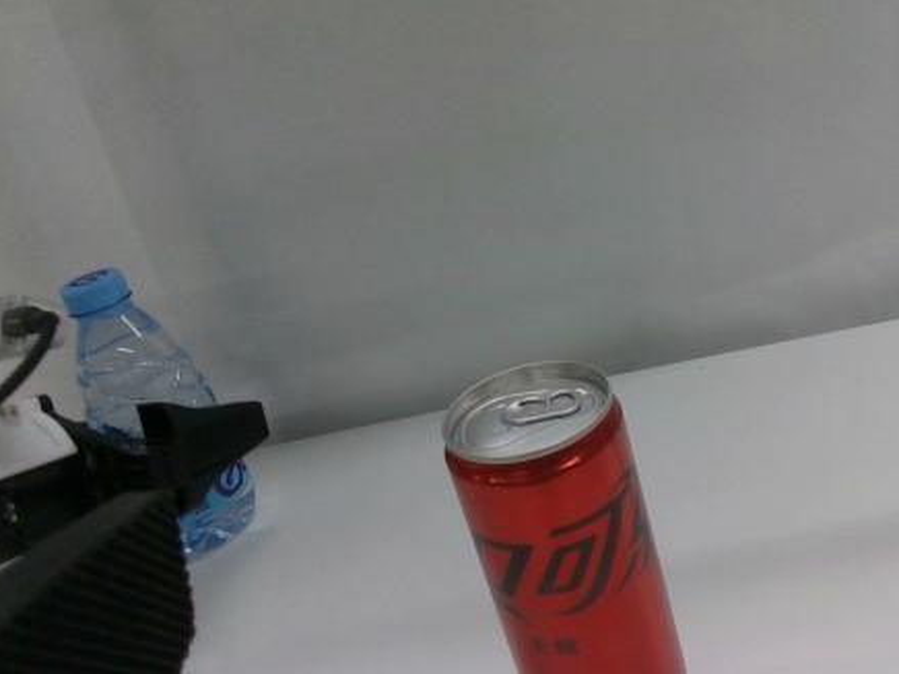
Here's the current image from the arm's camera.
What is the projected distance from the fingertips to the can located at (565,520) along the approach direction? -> ~12.4 cm
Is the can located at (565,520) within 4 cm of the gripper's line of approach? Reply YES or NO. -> NO
